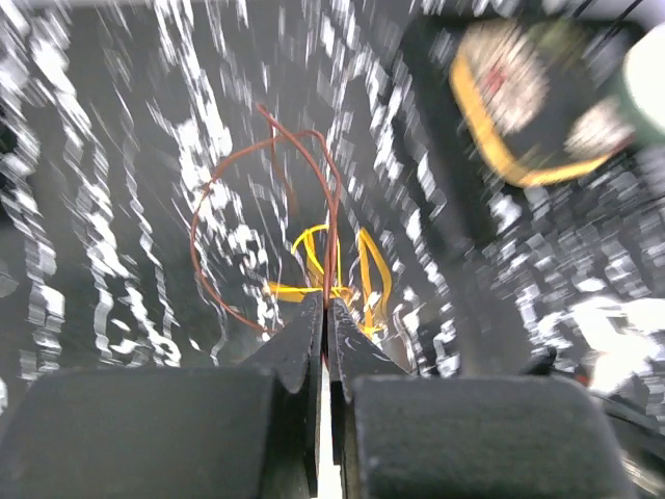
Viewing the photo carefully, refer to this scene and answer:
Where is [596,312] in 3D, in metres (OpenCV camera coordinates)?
(0.200, 0.045, 0.305)

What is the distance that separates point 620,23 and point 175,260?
28.03 inches

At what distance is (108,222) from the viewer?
0.40 meters

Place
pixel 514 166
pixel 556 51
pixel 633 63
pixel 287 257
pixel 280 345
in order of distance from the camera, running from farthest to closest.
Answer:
pixel 556 51
pixel 633 63
pixel 514 166
pixel 287 257
pixel 280 345

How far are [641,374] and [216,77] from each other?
0.63 meters

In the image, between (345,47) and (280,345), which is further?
(345,47)

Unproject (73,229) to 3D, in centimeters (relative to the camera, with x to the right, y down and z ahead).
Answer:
(-25.6, -2.4, 39.4)

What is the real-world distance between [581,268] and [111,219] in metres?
0.55

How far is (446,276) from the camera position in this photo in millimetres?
469

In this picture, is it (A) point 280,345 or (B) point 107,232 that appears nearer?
(A) point 280,345

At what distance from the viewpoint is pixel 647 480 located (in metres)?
0.27

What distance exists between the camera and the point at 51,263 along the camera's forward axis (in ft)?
1.25

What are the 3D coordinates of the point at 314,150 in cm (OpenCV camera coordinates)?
(-2.3, -12.1, 47.4)

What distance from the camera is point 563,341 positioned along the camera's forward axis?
0.48m

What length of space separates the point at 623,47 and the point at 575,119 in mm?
188

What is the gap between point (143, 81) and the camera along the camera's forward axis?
1.478 ft

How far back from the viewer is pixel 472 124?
1.576 ft

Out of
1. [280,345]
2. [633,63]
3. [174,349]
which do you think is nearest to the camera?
[280,345]

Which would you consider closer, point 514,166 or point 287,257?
point 287,257

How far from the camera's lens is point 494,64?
51.4 cm

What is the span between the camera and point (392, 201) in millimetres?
479

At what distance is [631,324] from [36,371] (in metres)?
0.49

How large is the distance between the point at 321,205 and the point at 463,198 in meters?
0.18
